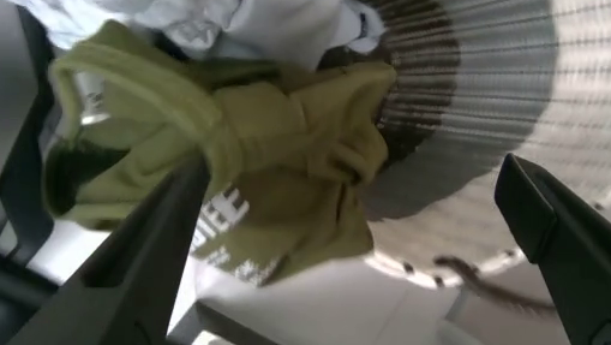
depth of point <459, 311>
Give it in inches.
Answer:
Close to 35.2 inches.
what is distance between point <459, 311> and point <279, 177>
Give it in inches.
Answer:
Approximately 33.4 inches.
How far away does point <306, 235> sit from the point where this was shot? Give it in inches.
Answer:
About 8.5 inches.
Compare point <472, 77> with point <277, 321>: which one is closer to the camera?
Answer:
Point <472, 77> sits closer.
